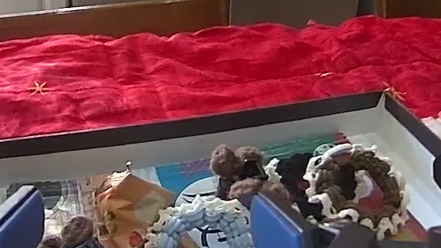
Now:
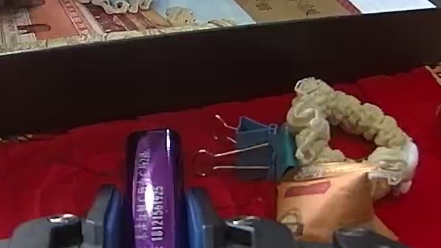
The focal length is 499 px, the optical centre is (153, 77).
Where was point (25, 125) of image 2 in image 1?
out of view
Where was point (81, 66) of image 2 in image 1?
out of view
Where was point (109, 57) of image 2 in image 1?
out of view
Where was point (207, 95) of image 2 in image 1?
out of view
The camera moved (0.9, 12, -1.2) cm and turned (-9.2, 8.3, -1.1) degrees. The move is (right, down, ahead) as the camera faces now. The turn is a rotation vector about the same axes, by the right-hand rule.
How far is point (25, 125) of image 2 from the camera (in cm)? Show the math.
Same point in image 1: out of view, so can't triangulate
Depth by eye: about 19.9 cm
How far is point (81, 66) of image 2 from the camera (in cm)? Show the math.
Same point in image 1: out of view, so can't triangulate
Depth by eye: about 19.1 cm
